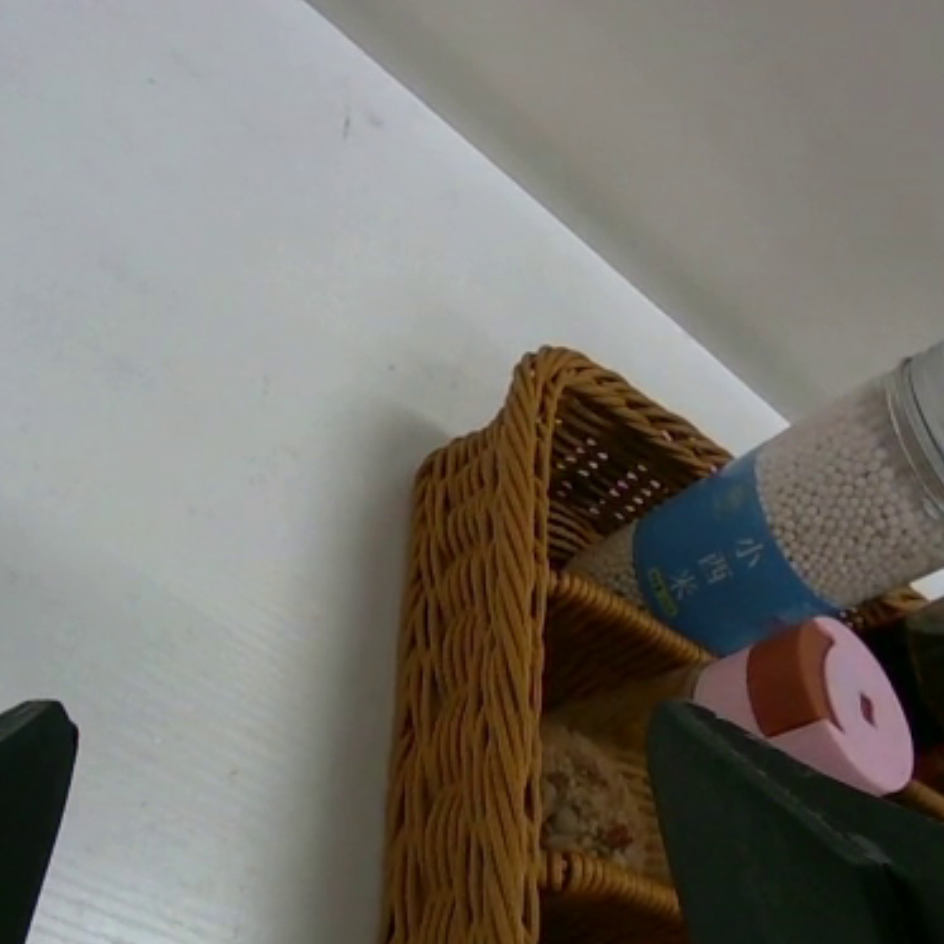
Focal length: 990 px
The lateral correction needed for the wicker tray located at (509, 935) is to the right.
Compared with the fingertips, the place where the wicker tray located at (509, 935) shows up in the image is lower.
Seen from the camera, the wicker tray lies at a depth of 21.8 centimeters.
